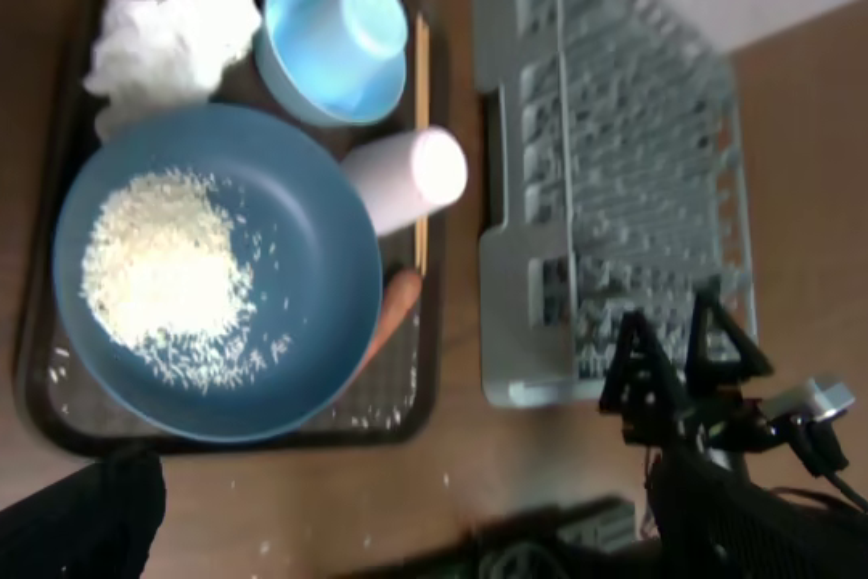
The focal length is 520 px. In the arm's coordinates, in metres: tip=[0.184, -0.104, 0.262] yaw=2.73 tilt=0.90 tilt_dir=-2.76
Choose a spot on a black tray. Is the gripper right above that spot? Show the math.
Black tray: at (90, 431)
Going straight down, the gripper lands at: (92, 396)
Error right in the picture ≈ 0.001 m
Error up in the picture ≈ -0.020 m
Picture right, in the arm's axes = (cos(yaw), sin(yaw)) = (cos(2.73), sin(2.73)) = (-0.916, 0.400)
Picture up, in the arm's axes = (-sin(yaw), cos(yaw)) = (-0.400, -0.916)
Move = error right × picture right + error up × picture up = 0.001 × (-0.916, 0.400) + (-0.020) × (-0.400, -0.916) = (0.007, 0.019) m
Target = tip + move = (0.184, -0.104) + (0.007, 0.019) = (0.191, -0.085) m
Length of the move = √(0.007² + 0.019²) = 0.02025 m
Lined up (within 0.02 m)? 0.02025 ≥ 0.02, so no
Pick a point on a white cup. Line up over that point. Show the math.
White cup: at (405, 171)
Going straight down, the gripper lands at: (92, 396)
Error right in the picture ≈ 0.166 m
Error up in the picture ≈ 0.153 m
Picture right, in the arm's axes = (cos(yaw), sin(yaw)) = (cos(2.73), sin(2.73)) = (-0.916, 0.400)
Picture up, in the arm's axes = (-sin(yaw), cos(yaw)) = (-0.400, -0.916)
Move = error right × picture right + error up × picture up = 0.166 × (-0.916, 0.400) + 0.153 × (-0.400, -0.916) = (-0.213, -0.074) m
Target = tip + move = (0.184, -0.104) + (-0.213, -0.074) = (-0.029, -0.178) m
Length of the move = √((-0.213)² + (-0.074)²) = 0.225 m
Lined up before moving (within 0.02 m)? 0.225 ≥ 0.02, so no
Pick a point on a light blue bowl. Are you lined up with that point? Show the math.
Light blue bowl: at (368, 106)
Going straight down, the gripper lands at: (92, 396)
Error right in the picture ≈ 0.159 m
Error up in the picture ≈ 0.212 m
Picture right, in the arm's axes = (cos(yaw), sin(yaw)) = (cos(2.73), sin(2.73)) = (-0.916, 0.400)
Picture up, in the arm's axes = (-sin(yaw), cos(yaw)) = (-0.400, -0.916)
Move = error right × picture right + error up × picture up = 0.159 × (-0.916, 0.400) + 0.212 × (-0.400, -0.916) = (-0.230, -0.131) m
Target = tip + move = (0.184, -0.104) + (-0.230, -0.131) = (-0.046, -0.235) m
Length of the move = √((-0.230)² + (-0.131)²) = 0.265 m
Lined up (within 0.02 m)? 0.265 ≥ 0.02, so no
